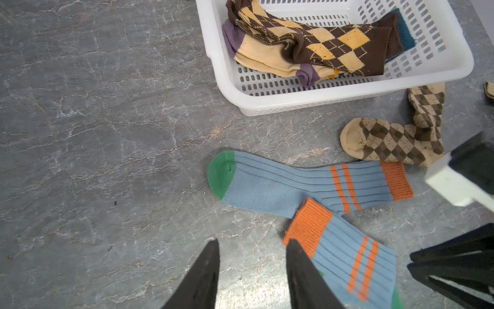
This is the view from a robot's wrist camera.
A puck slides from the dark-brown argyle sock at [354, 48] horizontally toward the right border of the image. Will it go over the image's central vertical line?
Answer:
no
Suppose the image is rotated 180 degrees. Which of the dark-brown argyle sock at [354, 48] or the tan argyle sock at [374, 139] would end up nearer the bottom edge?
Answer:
the dark-brown argyle sock
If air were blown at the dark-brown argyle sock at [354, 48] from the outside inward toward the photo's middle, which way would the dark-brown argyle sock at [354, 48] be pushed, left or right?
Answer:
left
